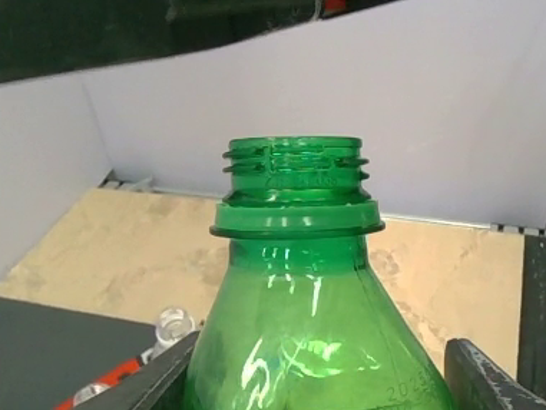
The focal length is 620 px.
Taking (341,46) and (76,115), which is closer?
(341,46)

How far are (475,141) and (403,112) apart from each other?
108mm

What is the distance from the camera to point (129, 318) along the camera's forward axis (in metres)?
0.811

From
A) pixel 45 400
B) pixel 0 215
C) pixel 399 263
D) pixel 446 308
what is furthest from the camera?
pixel 0 215

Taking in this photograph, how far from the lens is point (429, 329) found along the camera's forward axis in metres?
0.725

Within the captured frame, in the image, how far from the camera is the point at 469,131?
83.9 centimetres

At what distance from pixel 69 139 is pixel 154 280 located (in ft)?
0.955

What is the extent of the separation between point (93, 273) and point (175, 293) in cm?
13.1

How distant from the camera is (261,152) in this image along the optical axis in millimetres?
109

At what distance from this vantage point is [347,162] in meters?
0.112

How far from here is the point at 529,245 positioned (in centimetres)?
82.2

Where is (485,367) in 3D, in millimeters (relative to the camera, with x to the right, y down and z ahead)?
(40, 31, 111)

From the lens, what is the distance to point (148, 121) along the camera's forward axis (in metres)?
1.032

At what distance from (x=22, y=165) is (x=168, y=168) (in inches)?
9.16

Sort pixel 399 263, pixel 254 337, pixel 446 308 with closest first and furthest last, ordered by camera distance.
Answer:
pixel 254 337 → pixel 446 308 → pixel 399 263

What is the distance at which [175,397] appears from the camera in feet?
0.361

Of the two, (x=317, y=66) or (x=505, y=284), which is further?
(x=317, y=66)

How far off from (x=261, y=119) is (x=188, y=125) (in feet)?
0.421

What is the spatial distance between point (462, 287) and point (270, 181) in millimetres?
718

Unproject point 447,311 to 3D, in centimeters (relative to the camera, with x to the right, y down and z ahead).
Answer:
(21.8, 13.3, 74.4)

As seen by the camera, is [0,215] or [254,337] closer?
[254,337]

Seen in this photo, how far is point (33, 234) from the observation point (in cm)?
95.6

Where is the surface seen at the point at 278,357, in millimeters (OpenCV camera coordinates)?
(1, 26, 104)
